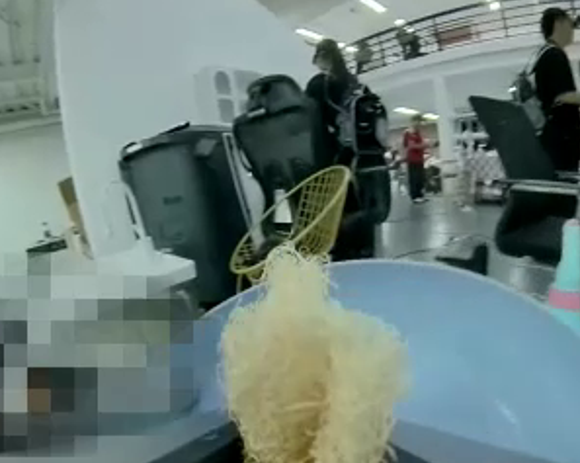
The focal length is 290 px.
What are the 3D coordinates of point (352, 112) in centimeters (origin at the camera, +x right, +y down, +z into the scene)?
(24.8, -48.2, 113.7)

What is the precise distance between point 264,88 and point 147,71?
1.726 metres

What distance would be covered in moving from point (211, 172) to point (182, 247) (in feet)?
1.331

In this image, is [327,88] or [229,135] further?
[229,135]

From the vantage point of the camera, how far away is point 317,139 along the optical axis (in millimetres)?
1165

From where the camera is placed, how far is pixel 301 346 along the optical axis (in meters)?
0.071

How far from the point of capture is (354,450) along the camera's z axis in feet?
0.196

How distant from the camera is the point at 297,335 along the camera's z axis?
0.234 feet

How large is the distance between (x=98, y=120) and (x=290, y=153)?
114.3cm

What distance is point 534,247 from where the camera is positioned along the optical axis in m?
0.800

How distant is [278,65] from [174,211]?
9.118 feet

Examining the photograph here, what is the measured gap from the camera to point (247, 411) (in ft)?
0.235

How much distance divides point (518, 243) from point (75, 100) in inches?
85.49

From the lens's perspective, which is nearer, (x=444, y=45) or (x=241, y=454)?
(x=241, y=454)

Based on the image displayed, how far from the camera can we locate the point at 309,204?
1.221 metres

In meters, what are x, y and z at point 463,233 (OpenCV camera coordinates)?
(1.652, -0.002, 2.557)

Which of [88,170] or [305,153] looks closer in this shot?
[305,153]

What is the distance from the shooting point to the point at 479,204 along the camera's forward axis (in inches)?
143.75

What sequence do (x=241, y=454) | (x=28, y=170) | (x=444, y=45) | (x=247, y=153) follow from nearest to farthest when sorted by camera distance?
(x=241, y=454), (x=247, y=153), (x=28, y=170), (x=444, y=45)

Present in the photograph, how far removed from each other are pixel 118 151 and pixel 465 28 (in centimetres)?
574.3

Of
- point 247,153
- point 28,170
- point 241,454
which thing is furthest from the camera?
point 28,170

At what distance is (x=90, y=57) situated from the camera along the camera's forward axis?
1.405 metres

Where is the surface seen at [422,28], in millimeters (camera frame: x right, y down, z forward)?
(2462, -3889, 4747)
